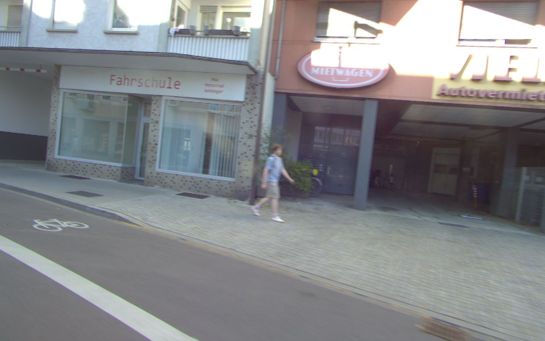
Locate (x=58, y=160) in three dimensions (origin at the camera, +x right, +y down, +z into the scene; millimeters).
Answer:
(-7713, -329, 11641)

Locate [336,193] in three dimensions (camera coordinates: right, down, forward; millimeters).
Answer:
(2825, 997, 13681)

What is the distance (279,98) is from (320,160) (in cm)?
444

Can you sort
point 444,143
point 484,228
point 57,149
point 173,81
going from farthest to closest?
point 444,143 > point 57,149 > point 173,81 > point 484,228

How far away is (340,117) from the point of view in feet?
46.4

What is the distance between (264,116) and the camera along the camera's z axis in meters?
9.98

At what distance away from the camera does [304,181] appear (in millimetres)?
10859

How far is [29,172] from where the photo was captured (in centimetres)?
1091

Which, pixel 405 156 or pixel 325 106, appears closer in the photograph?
pixel 325 106

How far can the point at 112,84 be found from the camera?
36.1 feet

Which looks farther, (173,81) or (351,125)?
(351,125)

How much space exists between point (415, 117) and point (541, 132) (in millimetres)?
5104

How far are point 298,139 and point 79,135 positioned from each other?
8.87 metres

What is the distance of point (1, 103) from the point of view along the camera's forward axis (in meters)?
14.2

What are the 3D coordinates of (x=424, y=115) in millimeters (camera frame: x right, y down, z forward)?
(5893, -2042, 11896)

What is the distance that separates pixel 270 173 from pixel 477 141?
15092 mm

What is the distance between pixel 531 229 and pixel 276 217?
27.7 feet

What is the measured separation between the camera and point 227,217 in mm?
7387

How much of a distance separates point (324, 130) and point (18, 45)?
1245 cm

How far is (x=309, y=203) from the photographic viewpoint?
1032 cm

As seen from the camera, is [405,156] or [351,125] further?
[405,156]

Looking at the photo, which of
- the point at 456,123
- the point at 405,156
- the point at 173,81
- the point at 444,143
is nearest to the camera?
the point at 173,81

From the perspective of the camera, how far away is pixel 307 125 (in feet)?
47.6
